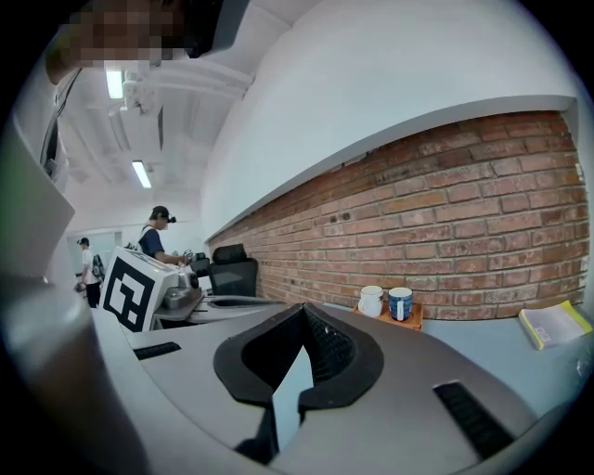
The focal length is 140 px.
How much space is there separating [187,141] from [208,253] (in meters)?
3.108

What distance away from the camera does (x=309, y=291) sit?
81.8 cm

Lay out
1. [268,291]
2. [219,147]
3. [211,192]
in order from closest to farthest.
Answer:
[268,291] < [219,147] < [211,192]

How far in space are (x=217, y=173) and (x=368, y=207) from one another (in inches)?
84.00

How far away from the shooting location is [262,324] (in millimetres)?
75

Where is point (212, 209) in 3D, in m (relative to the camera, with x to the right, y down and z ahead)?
(-1.576, -0.481, 2.182)

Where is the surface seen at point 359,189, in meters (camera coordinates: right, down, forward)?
(0.238, -0.196, 0.544)

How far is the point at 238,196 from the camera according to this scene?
3.825 feet

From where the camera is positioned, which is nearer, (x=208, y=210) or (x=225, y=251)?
(x=225, y=251)

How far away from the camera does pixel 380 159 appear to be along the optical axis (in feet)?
1.517

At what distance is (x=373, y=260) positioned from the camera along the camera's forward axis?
53.0 centimetres

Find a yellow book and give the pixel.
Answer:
(554, 326)

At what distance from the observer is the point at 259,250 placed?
1.242m

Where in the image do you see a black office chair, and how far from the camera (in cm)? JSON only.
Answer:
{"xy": [231, 269], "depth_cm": 125.2}

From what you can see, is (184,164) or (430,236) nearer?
(430,236)

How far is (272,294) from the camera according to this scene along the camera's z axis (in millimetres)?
1158

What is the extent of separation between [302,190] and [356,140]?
434 millimetres

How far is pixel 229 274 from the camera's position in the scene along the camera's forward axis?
1.245 m

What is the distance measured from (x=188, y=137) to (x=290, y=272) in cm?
277.7
